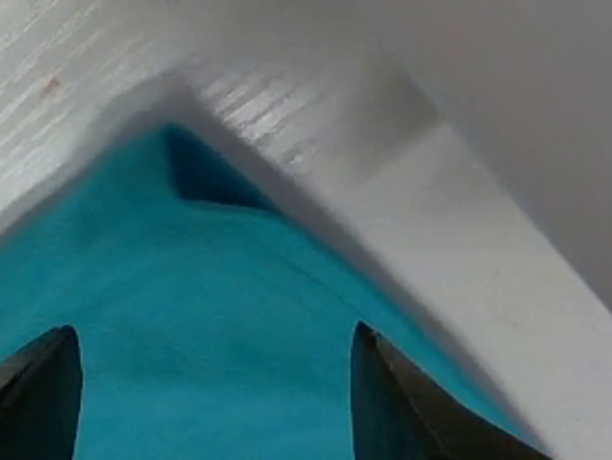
<question>How far is the spot at pixel (99,308) from me, looking through this camera? Give it in centimetres. Answer in a sentence.</question>
<answer>It's about 17.9 cm away.</answer>
<question>How far apart, point to point, are the spot at pixel (578,131) and the spot at pixel (441,445)? Give it in centimetres. Answer in a sentence.</question>
<answer>I'd say 8.8 cm.</answer>
<question>How much distance separates the camera from the spot at pixel (475,452)? Give it in centimetres. Tell me briefly.</question>
<answer>Roughly 9.3 cm from the viewpoint.</answer>
<question>how far away is the spot at pixel (578,131) from the camera in this shot
Give it in centimetres. Tell me briefly.</question>
<answer>16.3 cm or so.</answer>
<question>Estimate how far from the lens the spot at pixel (288,251) is. Give it in centimetres. Tell me briefly.</question>
<answer>About 17.2 cm.</answer>
